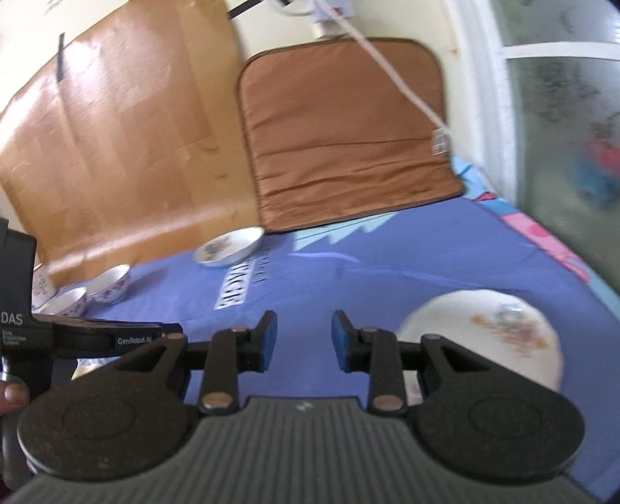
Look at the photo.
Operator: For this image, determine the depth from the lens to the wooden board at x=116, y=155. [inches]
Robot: 19.5 inches
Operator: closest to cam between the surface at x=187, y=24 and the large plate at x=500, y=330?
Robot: The large plate at x=500, y=330
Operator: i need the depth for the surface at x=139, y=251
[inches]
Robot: 22.3 inches
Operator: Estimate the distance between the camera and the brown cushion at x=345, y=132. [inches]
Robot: 18.7 inches
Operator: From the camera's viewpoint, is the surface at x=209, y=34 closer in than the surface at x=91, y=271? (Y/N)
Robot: Y
